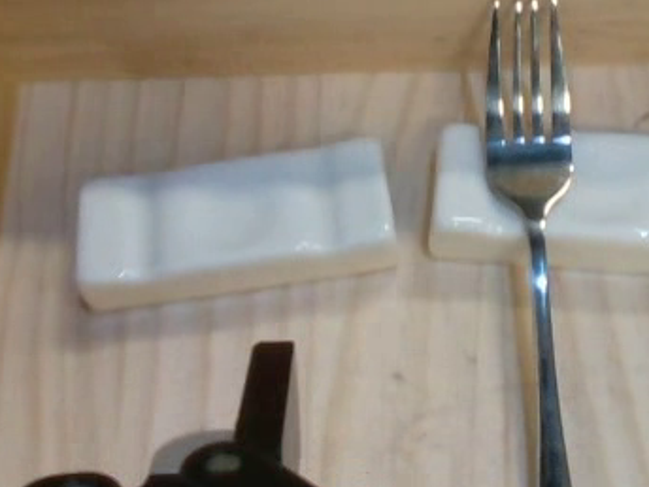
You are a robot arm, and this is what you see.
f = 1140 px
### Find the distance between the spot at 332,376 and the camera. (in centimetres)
37.0 centimetres

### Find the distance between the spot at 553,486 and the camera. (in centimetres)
34.4 centimetres

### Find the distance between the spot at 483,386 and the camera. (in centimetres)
36.3 centimetres

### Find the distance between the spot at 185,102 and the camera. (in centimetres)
41.0 centimetres

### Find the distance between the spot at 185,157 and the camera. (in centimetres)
40.3 centimetres

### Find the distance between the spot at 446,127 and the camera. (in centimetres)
37.7 centimetres

